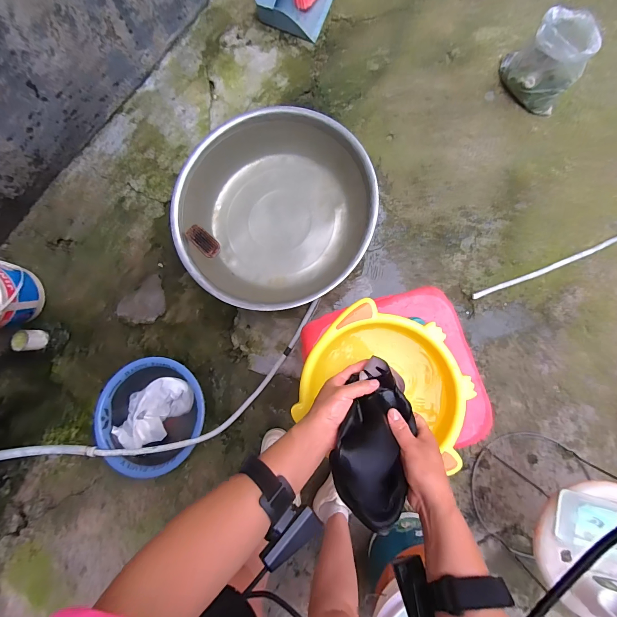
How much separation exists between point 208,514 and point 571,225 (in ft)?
4.269

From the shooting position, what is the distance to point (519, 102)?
3.593 ft

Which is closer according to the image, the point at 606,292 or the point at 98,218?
the point at 606,292

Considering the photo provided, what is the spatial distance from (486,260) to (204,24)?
4.569 ft

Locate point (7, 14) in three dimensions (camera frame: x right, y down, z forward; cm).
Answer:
(-78.4, -76.6, 81.6)

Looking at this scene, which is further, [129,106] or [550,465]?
[129,106]

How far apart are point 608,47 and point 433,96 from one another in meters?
0.599

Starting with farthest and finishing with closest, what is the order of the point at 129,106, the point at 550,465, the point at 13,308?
the point at 129,106 → the point at 13,308 → the point at 550,465

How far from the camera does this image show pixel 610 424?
3.191ft

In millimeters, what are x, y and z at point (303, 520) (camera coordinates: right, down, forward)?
(-6, 232, 344)

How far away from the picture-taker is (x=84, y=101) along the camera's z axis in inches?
43.08

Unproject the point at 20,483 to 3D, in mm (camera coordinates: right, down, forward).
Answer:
(-978, 595, 1064)

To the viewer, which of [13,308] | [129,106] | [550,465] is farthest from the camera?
[129,106]

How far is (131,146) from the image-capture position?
3.995ft

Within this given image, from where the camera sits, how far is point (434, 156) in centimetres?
111.9

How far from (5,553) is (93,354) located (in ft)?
2.117

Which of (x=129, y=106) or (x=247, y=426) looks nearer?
(x=247, y=426)

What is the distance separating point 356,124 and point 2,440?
5.848 ft

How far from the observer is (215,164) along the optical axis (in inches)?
42.55

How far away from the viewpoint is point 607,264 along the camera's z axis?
3.316ft

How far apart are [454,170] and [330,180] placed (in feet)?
1.448

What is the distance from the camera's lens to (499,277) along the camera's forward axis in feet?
3.426

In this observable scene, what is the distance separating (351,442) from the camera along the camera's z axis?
0.376 meters
